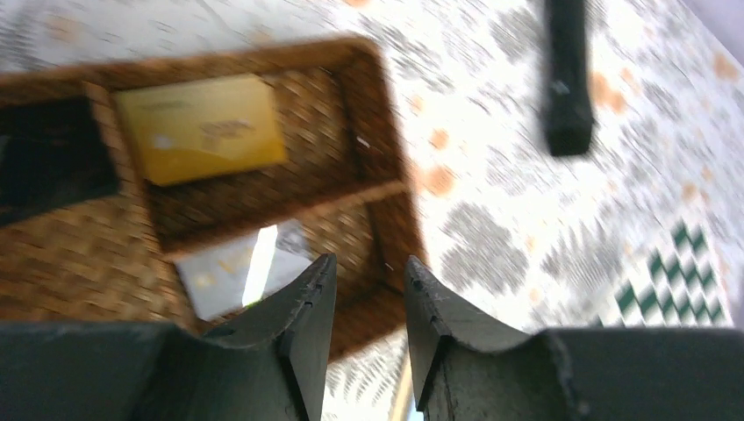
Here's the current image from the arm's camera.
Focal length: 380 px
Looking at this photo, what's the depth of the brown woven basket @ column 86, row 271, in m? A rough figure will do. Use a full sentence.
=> Seen from the camera, the brown woven basket lies at a depth of 0.23 meters.
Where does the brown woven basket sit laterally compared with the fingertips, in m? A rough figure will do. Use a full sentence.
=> With respect to the gripper tips, the lateral displacement of the brown woven basket is 0.18 meters left.
